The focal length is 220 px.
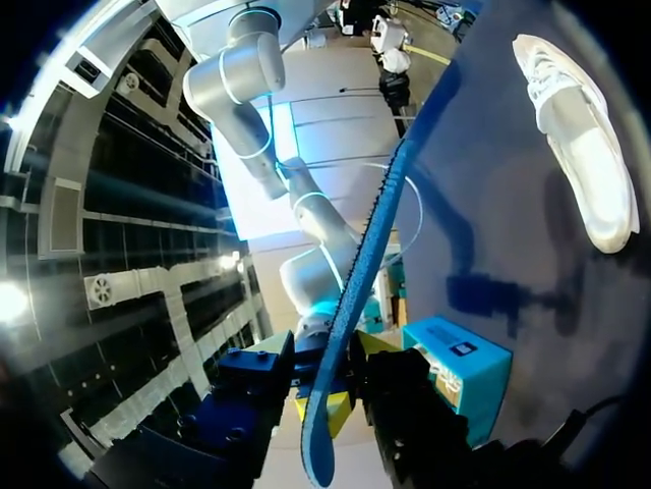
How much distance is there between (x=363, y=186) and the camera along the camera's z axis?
83.41 inches

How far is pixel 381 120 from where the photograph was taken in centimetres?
196.5

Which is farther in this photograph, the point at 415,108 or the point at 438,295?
the point at 415,108

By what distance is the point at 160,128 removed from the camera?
10.206 feet

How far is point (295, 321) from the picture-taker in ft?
8.135

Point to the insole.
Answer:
[357,276]

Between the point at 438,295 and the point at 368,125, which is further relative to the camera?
the point at 368,125

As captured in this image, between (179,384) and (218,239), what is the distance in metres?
3.798

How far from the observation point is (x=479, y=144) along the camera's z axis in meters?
0.317

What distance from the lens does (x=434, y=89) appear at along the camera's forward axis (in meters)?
0.388

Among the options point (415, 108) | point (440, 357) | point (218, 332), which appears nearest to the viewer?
point (440, 357)

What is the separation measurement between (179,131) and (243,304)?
5.160 metres

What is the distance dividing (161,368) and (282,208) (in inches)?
156.31

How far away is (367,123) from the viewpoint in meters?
1.976

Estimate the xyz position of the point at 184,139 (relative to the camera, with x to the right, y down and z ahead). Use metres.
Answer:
(-3.426, -2.721, 3.980)

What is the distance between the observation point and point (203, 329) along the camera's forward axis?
4271mm

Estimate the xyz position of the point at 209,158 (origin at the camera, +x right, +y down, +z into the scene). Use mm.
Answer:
(-3150, -2503, 4944)

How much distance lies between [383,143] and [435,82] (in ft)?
3.055
